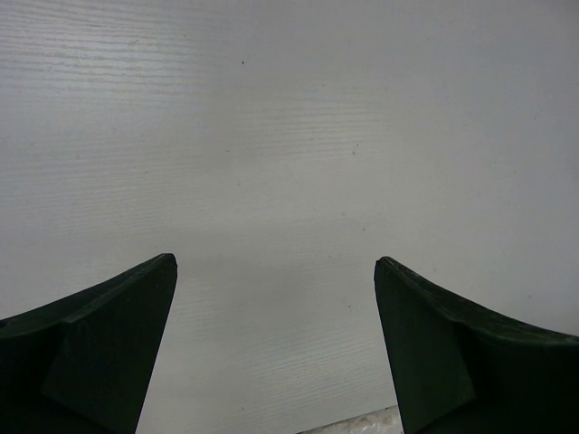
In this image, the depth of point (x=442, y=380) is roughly 8.4 cm.
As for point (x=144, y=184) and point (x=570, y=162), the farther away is point (x=570, y=162).
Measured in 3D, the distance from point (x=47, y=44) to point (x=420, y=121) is 28.6 cm.
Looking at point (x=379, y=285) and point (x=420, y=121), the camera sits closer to point (x=379, y=285).
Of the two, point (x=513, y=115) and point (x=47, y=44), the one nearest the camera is point (x=47, y=44).
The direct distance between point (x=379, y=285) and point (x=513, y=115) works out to 30.3 cm.
